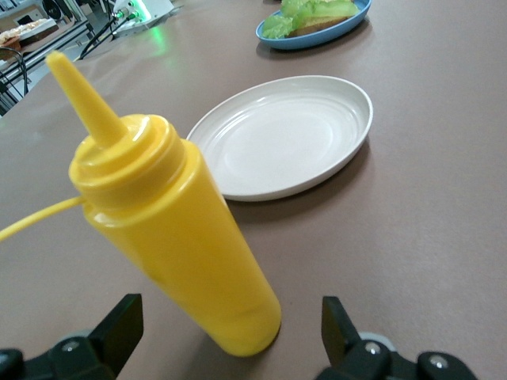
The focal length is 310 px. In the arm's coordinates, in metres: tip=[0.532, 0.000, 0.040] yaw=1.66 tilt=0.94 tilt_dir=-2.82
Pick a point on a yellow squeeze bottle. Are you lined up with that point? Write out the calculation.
Yellow squeeze bottle: pixel (143, 180)
Where the gripper would land, going straight down: (235, 302)
Offset right in the picture: about 0.007 m (measured in the arm's xy plane; from this camera angle, the point appears left of the landing spot)
Offset up in the picture: about -0.006 m (measured in the arm's xy plane; from this camera angle, the point appears above the landing spot)
Picture right, in the arm's axes = (cos(yaw), sin(yaw)) = (cos(1.66), sin(1.66)) = (-0.089, 0.996)
Picture up, in the arm's axes = (-sin(yaw), cos(yaw)) = (-0.996, -0.089)
Move = offset right * picture right + offset up * picture up = 0.007 * (-0.089, 0.996) + (-0.006) * (-0.996, -0.089) = (0.005, 0.008) m
Goal = tip + move = (0.532, 0.000) + (0.005, 0.008) = (0.537, 0.008) m
Distance to move = sqrt(0.005^2 + 0.008^2) = 0.009 m
Lined up (within 0.02 m)? 0.009 < 0.02, so yes
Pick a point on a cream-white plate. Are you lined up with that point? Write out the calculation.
Cream-white plate: pixel (279, 138)
Where the gripper would land, going straight down: (235, 302)
Offset right in the picture: about 0.027 m
Offset up in the picture: about 0.199 m
Picture right, in the arm's axes = (cos(yaw), sin(yaw)) = (cos(1.66), sin(1.66)) = (-0.089, 0.996)
Picture up, in the arm's axes = (-sin(yaw), cos(yaw)) = (-0.996, -0.089)
Move = offset right * picture right + offset up * picture up = 0.027 * (-0.089, 0.996) + 0.199 * (-0.996, -0.089) = (-0.201, 0.009) m
Goal = tip + move = (0.532, 0.000) + (-0.201, 0.009) = (0.331, 0.009) m
Distance to move = sqrt((-0.201)^2 + 0.009^2) = 0.201 m
Lined up (within 0.02 m)? 0.201 >= 0.02, so no
